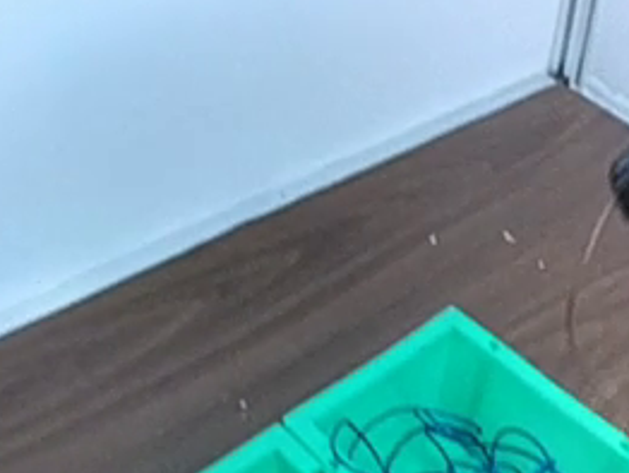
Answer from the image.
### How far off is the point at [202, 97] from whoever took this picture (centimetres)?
56.6 cm

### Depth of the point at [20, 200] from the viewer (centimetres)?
51.7 cm

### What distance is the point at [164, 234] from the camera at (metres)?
0.606 m

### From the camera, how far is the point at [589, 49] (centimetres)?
79.6 cm

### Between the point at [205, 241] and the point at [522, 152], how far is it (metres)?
0.286 m

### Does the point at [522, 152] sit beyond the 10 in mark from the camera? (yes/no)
yes

